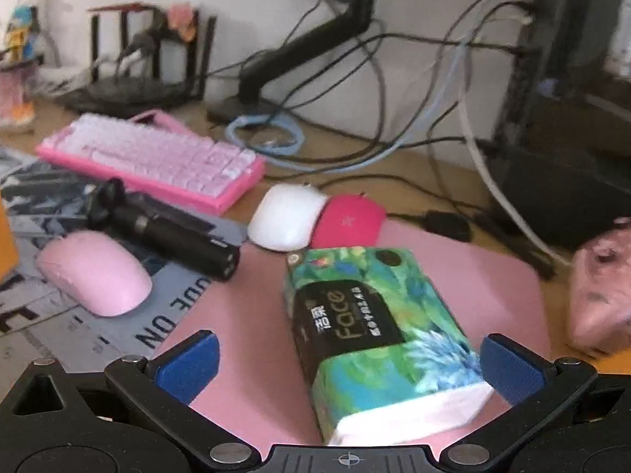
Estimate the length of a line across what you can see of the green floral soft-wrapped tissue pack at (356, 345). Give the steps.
True size ≈ 9.6 cm
Opposite edges: (300, 362), (453, 318)
Apparent size = √((453 - 300)² + (362 - 318)²) = 159 px
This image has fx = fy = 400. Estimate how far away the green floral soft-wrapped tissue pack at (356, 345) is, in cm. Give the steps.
Depth = focal length · true size / apparent size = 400 · 9.6 / 159 = 24.2 cm
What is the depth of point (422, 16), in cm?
49.2
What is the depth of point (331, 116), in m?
0.608
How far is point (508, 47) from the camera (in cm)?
45.2
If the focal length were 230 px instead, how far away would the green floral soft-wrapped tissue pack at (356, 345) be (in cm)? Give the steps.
Depth = focal length · true size / apparent size = 230 · 9.6 / 159 = 13.9 cm
